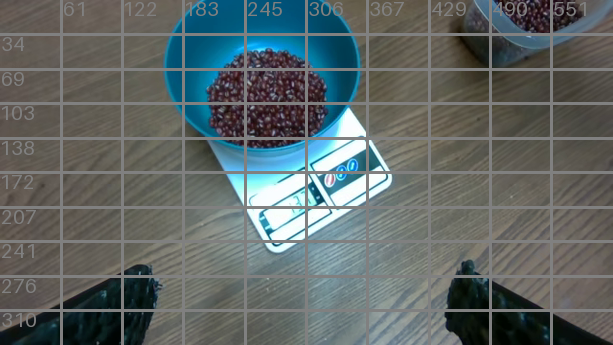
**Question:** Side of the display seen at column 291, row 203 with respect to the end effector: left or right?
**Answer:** left

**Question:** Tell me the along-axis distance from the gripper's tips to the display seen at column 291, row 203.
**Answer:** about 20.1 cm

